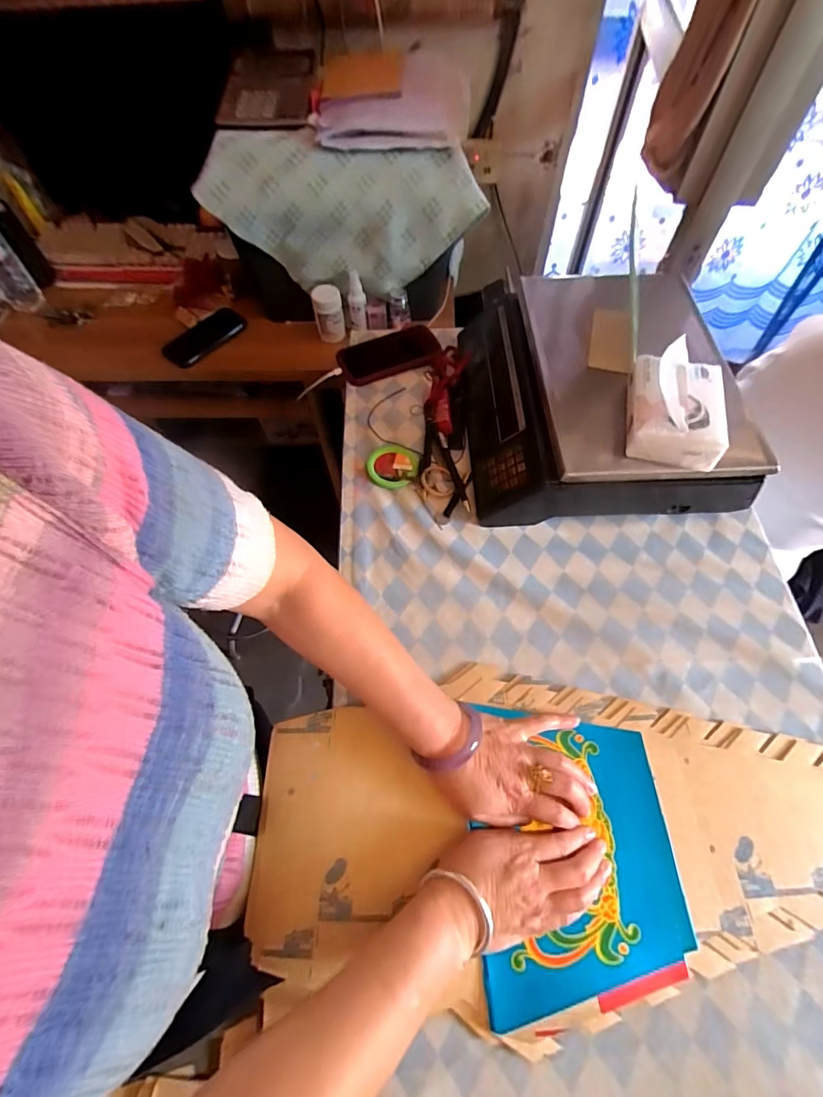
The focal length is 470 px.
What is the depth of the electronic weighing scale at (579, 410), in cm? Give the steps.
Edge pixels: (469, 461), (775, 461)
Physical size across the line of sight ≈ 40.3 cm
Apparent size = 775 - 469 = 306 px
Depth = focal length × physical size / apparent size = 470 × 40.3 / 306 = 61.9 cm
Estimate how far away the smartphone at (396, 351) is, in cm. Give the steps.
Edge pixels: (341, 372), (438, 341)
Physical size across the line of sight ≈ 15.9 cm
Apparent size = √((438 - 341)² + (372 - 341)²) = 102 px
Depth = focal length × physical size / apparent size = 470 × 15.9 / 102 = 73.3 cm
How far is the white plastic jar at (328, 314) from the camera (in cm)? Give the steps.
Edge pixels: (323, 284), (335, 343)
Physical size across the line of sight ≈ 11.7 cm
Apparent size = √((335 - 323)² + (343 - 284)²) = 60 px
Depth = focal length × physical size / apparent size = 470 × 11.7 / 60 = 91.7 cm
